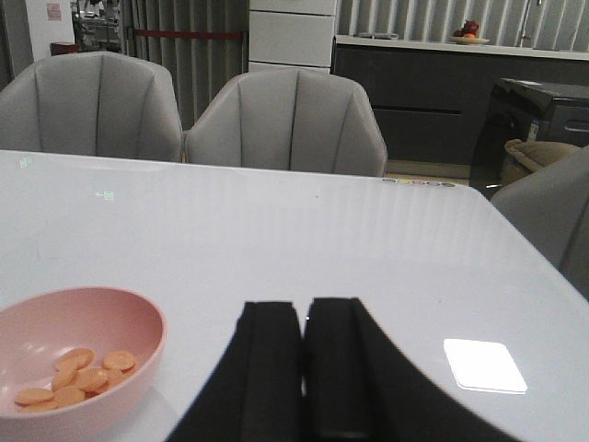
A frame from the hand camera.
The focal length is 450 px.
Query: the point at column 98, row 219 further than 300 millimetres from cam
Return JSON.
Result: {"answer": true}
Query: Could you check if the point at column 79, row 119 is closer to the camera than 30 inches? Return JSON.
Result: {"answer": false}
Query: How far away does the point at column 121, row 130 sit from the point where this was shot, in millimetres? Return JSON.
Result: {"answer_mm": 1151}
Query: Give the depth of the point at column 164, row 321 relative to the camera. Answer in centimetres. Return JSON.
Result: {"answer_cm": 33}
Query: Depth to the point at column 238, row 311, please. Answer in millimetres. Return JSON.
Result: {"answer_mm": 451}
